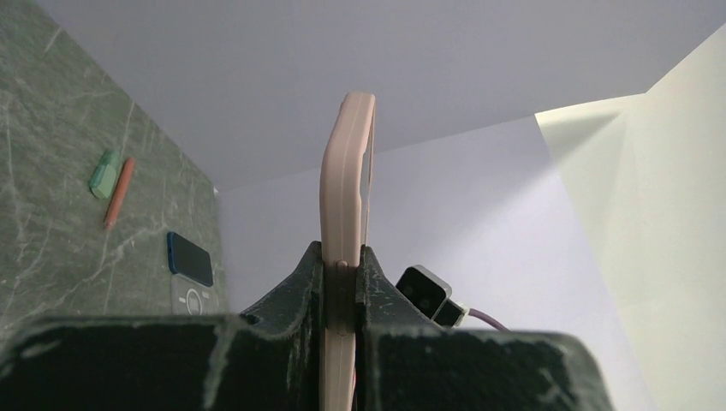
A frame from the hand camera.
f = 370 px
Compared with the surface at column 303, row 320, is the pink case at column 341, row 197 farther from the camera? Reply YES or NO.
YES

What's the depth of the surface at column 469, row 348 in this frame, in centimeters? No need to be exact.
Roughly 3 cm from the viewpoint.

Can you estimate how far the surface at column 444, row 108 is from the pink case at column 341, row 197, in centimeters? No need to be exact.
approx 83 cm

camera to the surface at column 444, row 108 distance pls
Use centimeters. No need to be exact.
It's 88 cm away.

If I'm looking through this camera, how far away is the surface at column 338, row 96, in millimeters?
Somewhere near 741 mm.

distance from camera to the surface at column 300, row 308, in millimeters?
83 mm.

